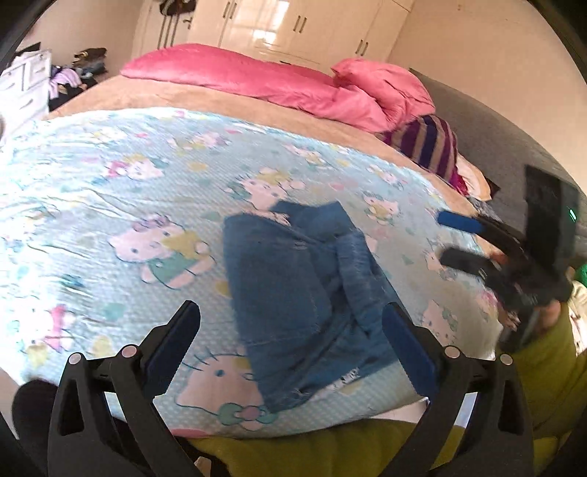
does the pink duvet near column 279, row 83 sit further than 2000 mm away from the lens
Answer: no
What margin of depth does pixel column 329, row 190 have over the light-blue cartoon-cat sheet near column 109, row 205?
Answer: 180 mm
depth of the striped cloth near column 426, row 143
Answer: 835 mm
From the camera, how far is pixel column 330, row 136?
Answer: 658 mm
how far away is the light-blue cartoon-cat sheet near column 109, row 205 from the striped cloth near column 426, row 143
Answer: 1135 mm
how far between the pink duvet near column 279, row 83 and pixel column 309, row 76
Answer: 464 mm
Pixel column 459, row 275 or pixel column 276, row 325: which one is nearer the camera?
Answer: pixel column 276, row 325
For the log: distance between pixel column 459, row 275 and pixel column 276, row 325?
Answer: 396 mm
